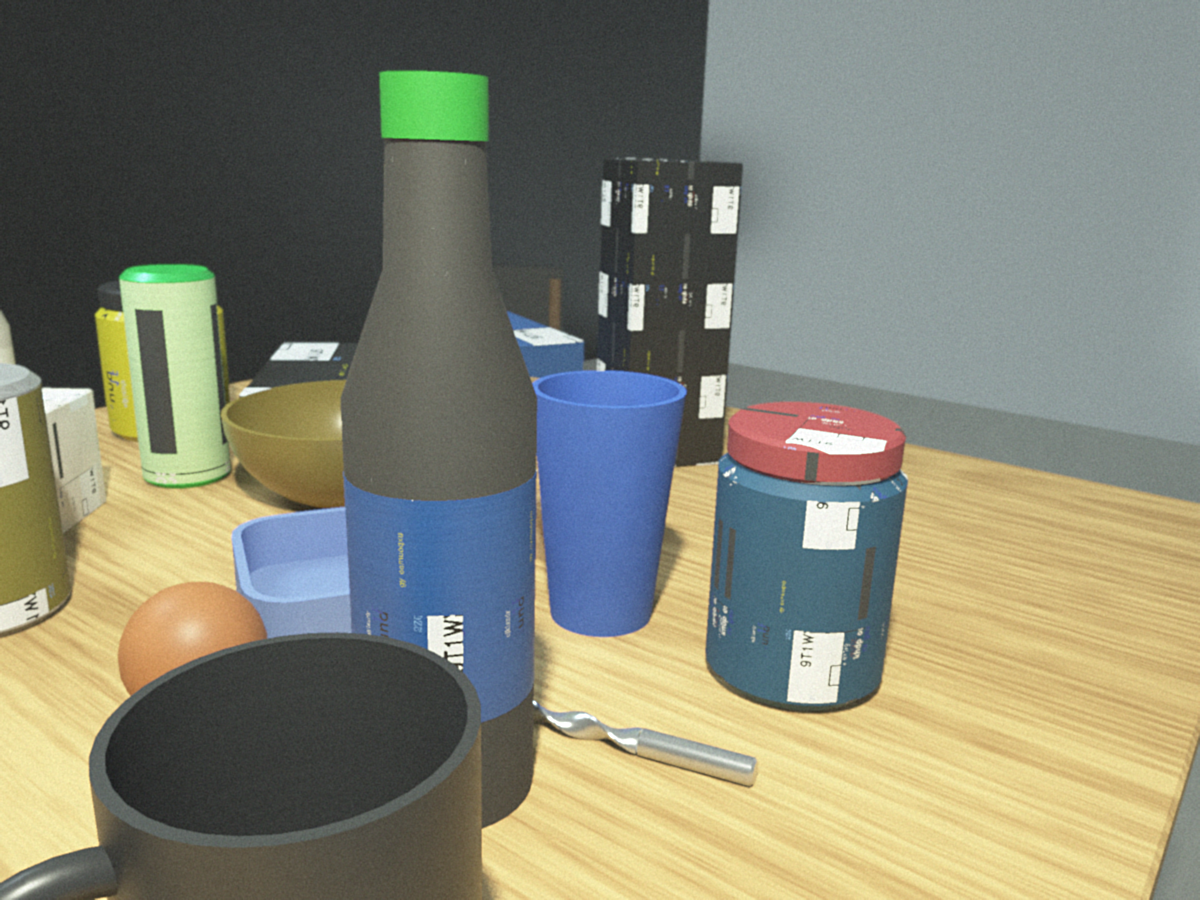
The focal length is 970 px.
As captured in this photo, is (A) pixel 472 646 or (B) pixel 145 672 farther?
(B) pixel 145 672

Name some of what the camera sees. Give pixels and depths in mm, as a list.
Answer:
- bottle (445, 428): 273 mm

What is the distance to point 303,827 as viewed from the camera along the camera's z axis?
0.263 metres

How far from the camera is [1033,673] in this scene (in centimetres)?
42.4

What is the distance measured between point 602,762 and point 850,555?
119 millimetres

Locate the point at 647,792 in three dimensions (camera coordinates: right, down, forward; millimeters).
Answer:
(16, 119, 338)

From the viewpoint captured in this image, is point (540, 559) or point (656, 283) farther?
point (656, 283)

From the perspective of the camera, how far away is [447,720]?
0.784ft

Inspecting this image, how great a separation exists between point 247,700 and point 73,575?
0.981 ft

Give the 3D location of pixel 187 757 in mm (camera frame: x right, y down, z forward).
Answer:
(-100, 75, 236)

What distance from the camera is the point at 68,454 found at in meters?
0.540

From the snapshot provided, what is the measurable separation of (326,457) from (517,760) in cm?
26.7

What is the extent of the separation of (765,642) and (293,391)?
396mm

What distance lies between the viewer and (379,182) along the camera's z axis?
4225mm

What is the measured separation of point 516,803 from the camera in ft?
1.070

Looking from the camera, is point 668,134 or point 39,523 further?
point 668,134

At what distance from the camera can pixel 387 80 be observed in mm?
264

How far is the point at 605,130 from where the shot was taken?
511.2 centimetres
